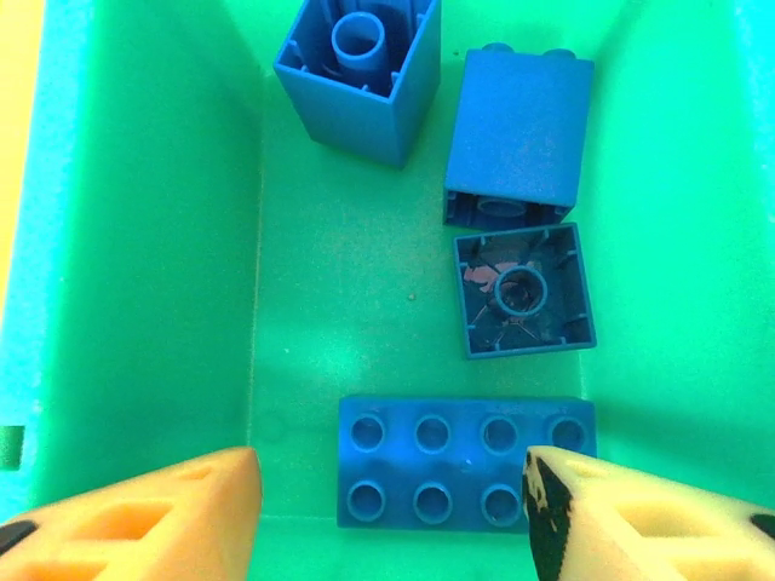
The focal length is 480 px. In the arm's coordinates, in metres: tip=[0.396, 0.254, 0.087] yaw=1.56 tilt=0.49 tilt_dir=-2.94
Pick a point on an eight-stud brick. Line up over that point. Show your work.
Eight-stud brick: at (465, 478)
Where the gripper would land: (404, 420)
Offset right in the picture ≈ 0.017 m
Offset up in the picture ≈ -0.016 m
Picture right, in the arm's axes = (cos(yaw), sin(yaw)) = (cos(1.56), sin(1.56)) = (0.011, 1.000)
Picture up, in the arm's axes = (-sin(yaw), cos(yaw)) = (-1.000, 0.011)
Move = offset right * picture right + offset up * picture up = 0.017 * (0.011, 1.000) + (-0.016) * (-1.000, 0.011) = (0.016, 0.017) m
Goal = tip + move = (0.396, 0.254) + (0.016, 0.017) = (0.412, 0.271) m
Distance to move = sqrt(0.016^2 + 0.017^2) = 0.023 m
Lined up before moving (within 0.02 m)? 0.023 >= 0.02, so no
